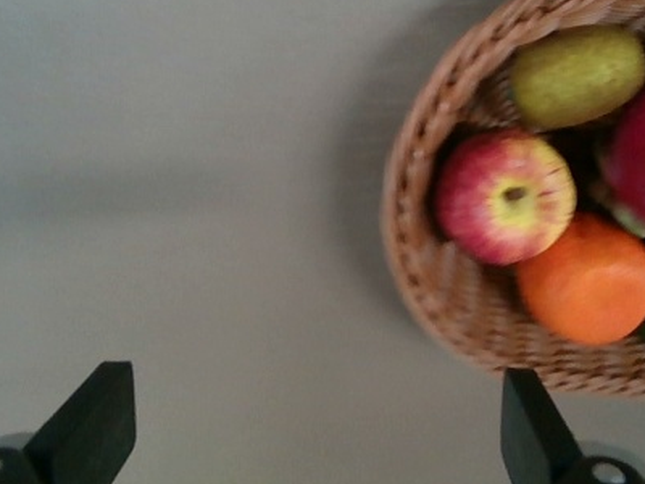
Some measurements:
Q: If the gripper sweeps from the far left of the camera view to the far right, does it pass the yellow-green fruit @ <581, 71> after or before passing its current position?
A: after
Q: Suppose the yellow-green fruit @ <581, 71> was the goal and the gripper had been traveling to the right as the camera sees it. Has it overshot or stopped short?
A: stopped short
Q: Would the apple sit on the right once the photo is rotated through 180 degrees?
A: no
